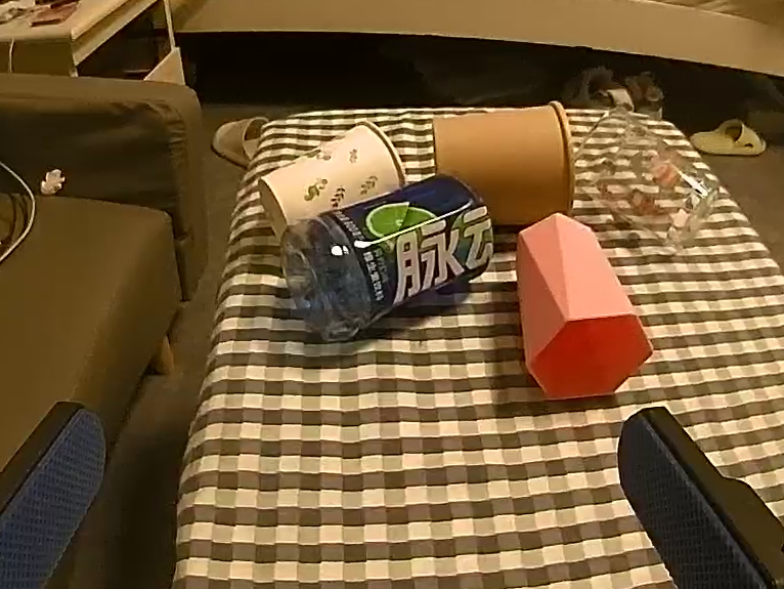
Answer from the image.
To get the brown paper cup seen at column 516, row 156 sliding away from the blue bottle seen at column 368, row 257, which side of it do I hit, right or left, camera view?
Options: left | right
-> left
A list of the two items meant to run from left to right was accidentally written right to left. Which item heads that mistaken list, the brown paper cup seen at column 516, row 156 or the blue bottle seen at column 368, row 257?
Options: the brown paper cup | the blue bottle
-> the brown paper cup
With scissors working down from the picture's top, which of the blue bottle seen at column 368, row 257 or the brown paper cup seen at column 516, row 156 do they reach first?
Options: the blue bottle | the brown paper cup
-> the brown paper cup
